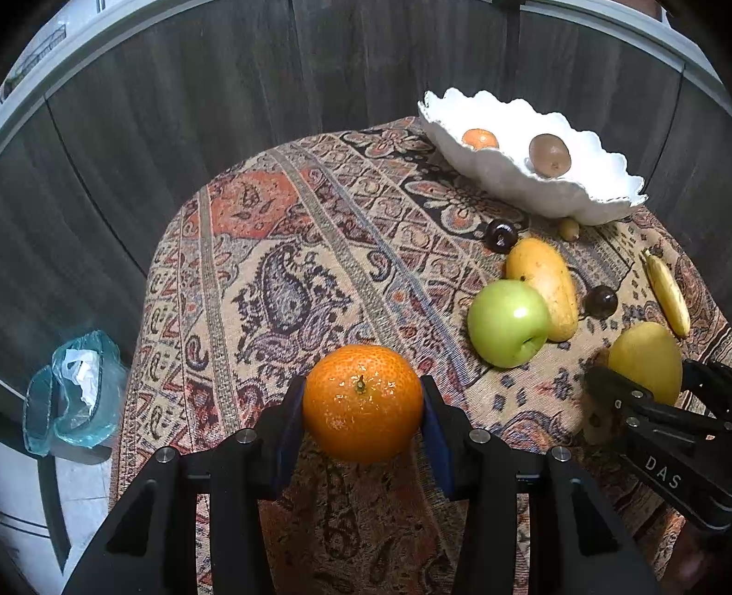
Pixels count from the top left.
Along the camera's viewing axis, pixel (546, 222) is 24cm out.
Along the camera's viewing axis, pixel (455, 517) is 10cm out.
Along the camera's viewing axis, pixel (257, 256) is 21cm out.
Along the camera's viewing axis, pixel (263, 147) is 41cm out.
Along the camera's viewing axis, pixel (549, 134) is 25cm out.
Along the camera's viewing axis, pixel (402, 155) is 31cm out.
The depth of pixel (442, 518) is 10cm.
